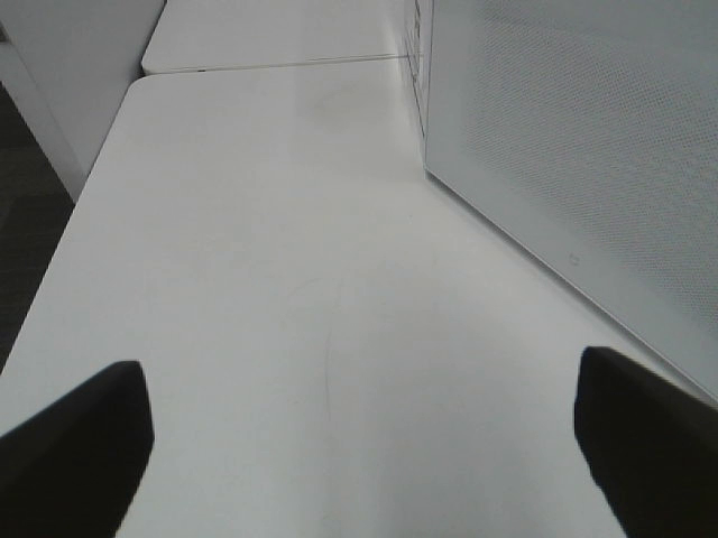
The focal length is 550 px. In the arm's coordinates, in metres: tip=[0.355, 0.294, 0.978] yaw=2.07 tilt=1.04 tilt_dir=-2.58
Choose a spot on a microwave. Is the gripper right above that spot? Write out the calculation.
Microwave: pixel (567, 112)
Where the gripper would land: below the picture
Error right in the picture ≈ 0.124 m
Error up in the picture ≈ 0.233 m
Picture right, in the arm's axes = (cos(yaw), sin(yaw)) = (cos(2.07), sin(2.07)) = (-0.479, 0.878)
Picture up, in the arm's axes = (-sin(yaw), cos(yaw)) = (-0.878, -0.479)
Move = error right · picture right + error up · picture up = 0.124 · (-0.479, 0.878) + 0.233 · (-0.878, -0.479) = (-0.264, -0.003) m
New position = tip + move = (0.355, 0.294) + (-0.264, -0.003) = (0.091, 0.291) m
Distance to move = √((-0.264)² + (-0.003)²) = 0.264 m
Lined up (within 0.02 m)? 0.264 ≥ 0.02, so no
